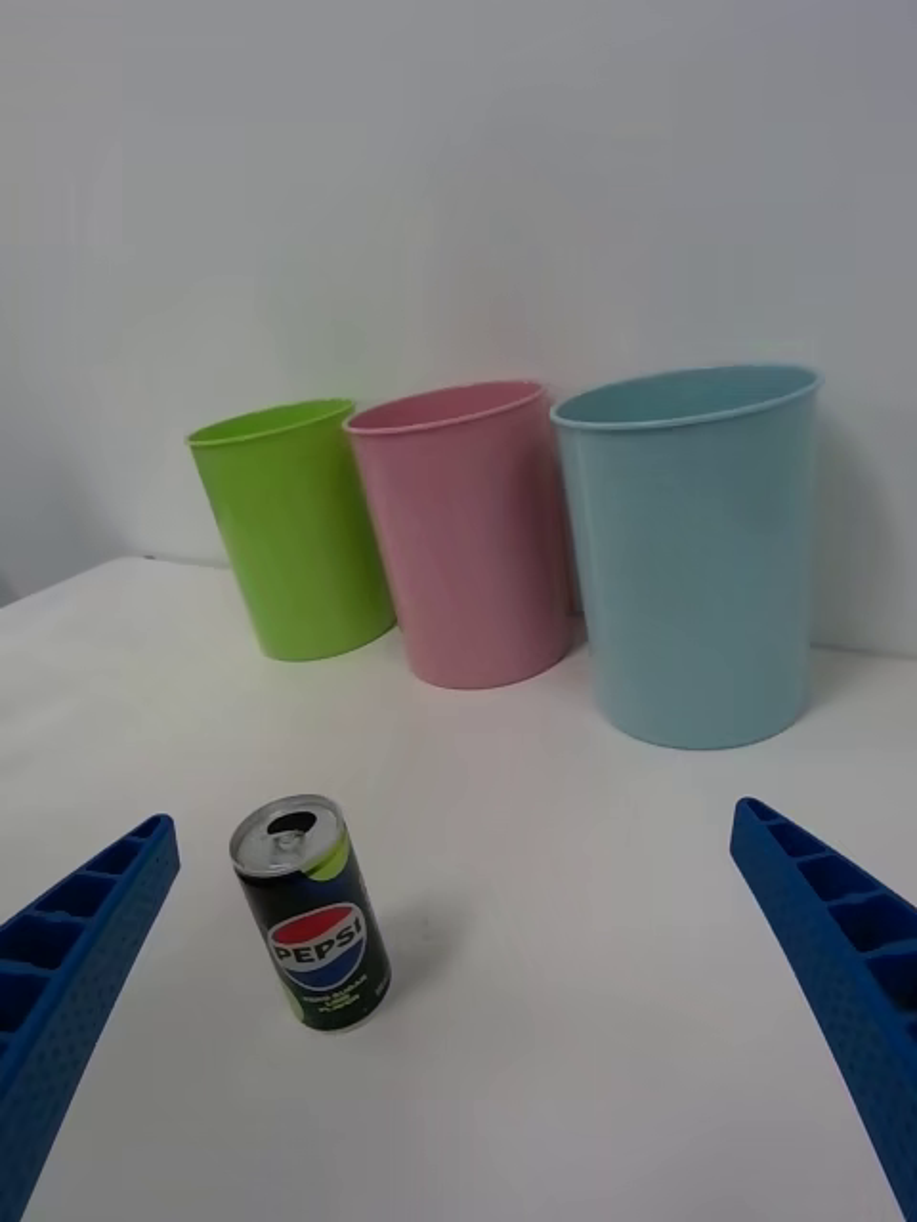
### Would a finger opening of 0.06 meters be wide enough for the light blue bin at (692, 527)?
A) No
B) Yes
A)

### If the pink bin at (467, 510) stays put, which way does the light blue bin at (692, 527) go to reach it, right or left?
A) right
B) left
B)

